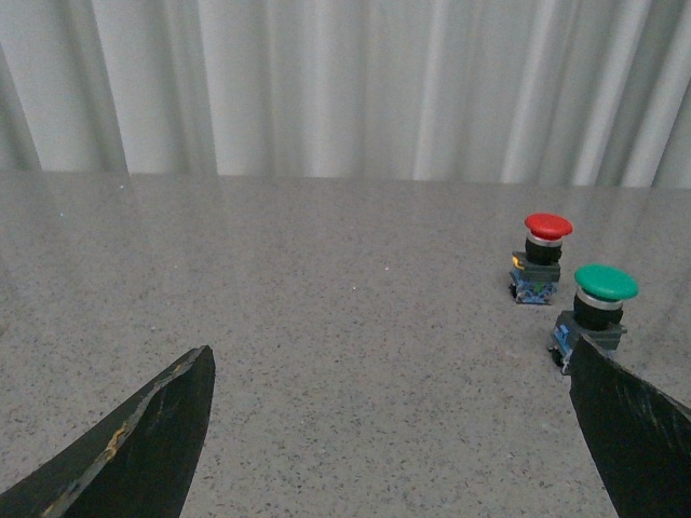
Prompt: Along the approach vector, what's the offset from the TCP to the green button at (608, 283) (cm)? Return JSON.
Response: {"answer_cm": 15.4}

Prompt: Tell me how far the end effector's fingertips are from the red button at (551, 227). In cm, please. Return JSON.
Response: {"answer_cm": 29.9}

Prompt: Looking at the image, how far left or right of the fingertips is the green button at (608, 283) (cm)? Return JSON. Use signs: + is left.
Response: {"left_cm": -16.0}

